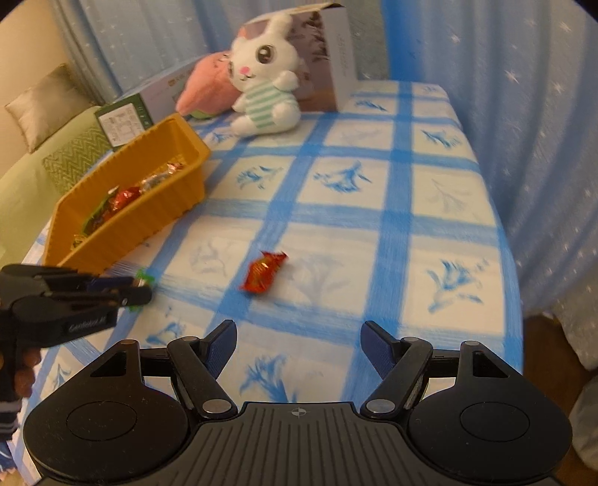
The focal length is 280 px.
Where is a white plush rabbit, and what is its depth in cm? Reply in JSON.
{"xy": [267, 89], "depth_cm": 34.2}
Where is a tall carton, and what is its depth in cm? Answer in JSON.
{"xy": [336, 63], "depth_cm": 36.6}
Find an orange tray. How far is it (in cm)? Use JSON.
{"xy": [149, 221], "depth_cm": 29.6}
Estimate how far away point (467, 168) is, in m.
0.276
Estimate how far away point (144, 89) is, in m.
0.420
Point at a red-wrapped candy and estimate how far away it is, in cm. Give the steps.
Pixel: (263, 276)
Endpoints: (249, 293), (273, 253)
Size in pixels = sqrt((273 - 249)^2 + (293 - 253)^2) = 47 px
True size ≈ 4.0 cm
Depth = focal length * true size / size in pixels = 280 * 4.0 / 47 = 23.8 cm
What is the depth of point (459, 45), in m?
0.360
